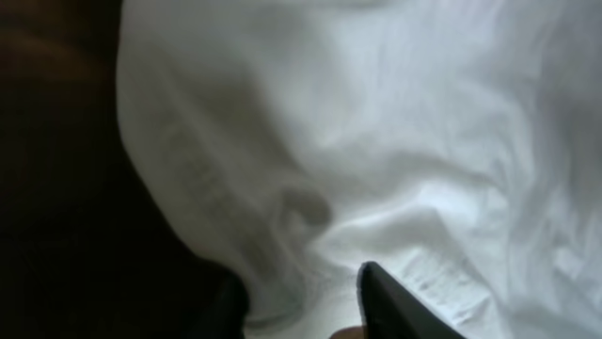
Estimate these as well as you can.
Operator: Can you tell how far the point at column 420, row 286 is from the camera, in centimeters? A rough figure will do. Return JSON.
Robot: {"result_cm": 16}
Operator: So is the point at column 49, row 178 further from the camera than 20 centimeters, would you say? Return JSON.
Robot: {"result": false}
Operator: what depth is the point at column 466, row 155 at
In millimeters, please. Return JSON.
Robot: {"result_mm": 192}
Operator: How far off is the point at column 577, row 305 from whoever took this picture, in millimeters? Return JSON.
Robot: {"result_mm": 268}
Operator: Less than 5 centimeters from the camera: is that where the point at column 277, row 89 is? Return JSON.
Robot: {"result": false}
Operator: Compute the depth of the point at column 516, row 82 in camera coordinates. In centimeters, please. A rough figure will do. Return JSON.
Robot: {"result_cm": 24}
